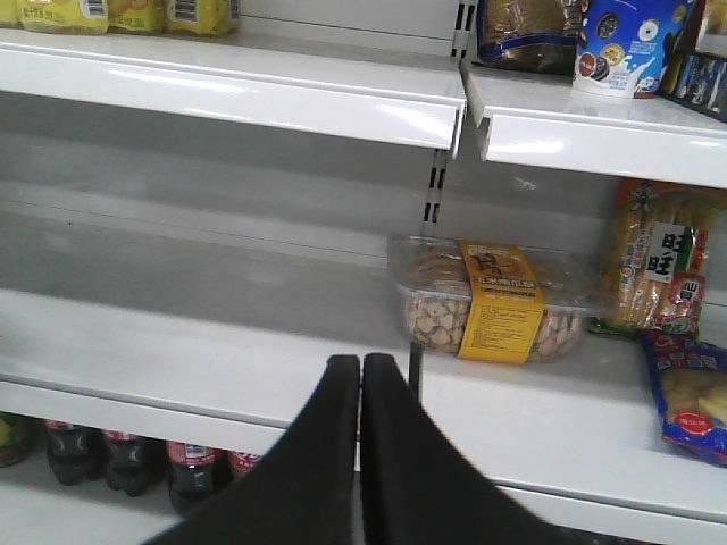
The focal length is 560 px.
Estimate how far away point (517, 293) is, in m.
0.575
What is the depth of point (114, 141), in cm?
79.1
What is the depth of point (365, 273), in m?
0.797
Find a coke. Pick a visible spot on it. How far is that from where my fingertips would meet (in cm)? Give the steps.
Where the fingertips would meet: pixel (365, 397), depth ≈ 12.0 cm
Coke: pixel (74, 445), depth ≈ 76.3 cm
Forward = object depth - fingertip depth = 76.3 - 12.0 = 64.3 cm
Right of the fingertips ≈ -39.6 cm
Down from the fingertips ≈ 22.3 cm
Total distance = √(forward² + right² + down²) = √(64.3² + (-39.6)² + 22.3²) = 78.7 cm
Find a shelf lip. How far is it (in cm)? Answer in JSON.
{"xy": [223, 80], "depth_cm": 37.5}
